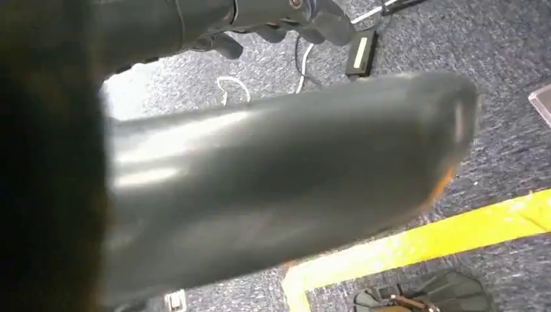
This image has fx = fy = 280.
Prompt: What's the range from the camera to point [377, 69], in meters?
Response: 0.641 m

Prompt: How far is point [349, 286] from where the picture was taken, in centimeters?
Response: 58.8 cm

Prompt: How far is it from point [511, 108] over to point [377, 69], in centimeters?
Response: 27.0 cm

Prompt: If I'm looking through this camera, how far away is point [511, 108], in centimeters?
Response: 47.3 cm

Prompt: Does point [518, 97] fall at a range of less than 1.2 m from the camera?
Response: yep

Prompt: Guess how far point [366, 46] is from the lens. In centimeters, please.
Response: 65.7 cm

